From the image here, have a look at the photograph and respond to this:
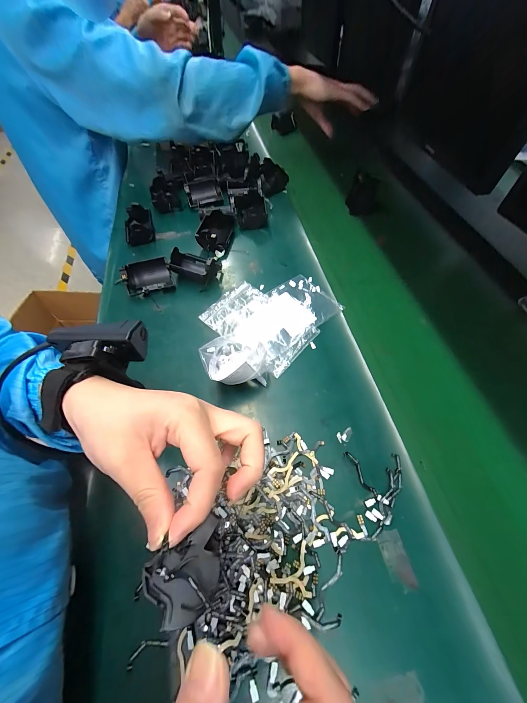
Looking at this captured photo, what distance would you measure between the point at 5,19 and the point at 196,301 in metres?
0.583

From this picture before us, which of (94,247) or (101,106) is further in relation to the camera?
(94,247)

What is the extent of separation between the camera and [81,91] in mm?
513

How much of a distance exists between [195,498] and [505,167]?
27.17 inches

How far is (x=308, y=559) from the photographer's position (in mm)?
238

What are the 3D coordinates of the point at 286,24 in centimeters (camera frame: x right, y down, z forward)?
(12.3, -171.2, 137.7)

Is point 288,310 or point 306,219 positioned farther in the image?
point 306,219

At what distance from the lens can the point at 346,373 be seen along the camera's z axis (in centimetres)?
33.9

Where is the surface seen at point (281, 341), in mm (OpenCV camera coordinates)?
(25, -13, 361)

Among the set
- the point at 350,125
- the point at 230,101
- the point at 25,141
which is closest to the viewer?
the point at 230,101

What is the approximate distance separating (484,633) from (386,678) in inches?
3.63

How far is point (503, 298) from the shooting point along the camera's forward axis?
0.453 metres

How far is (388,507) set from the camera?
0.260 metres

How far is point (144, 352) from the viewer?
0.772ft

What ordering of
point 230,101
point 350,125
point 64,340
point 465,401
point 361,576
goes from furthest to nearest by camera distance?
point 350,125
point 230,101
point 465,401
point 361,576
point 64,340

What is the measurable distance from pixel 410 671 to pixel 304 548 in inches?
4.29

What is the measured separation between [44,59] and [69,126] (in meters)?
0.107

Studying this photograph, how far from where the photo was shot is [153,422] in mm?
159

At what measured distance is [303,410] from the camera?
0.313 m

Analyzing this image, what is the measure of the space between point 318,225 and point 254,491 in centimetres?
57.6

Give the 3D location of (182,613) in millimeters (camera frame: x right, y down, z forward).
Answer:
(-42, 135, 136)

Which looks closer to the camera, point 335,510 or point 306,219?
point 335,510

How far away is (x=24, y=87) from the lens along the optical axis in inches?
20.75
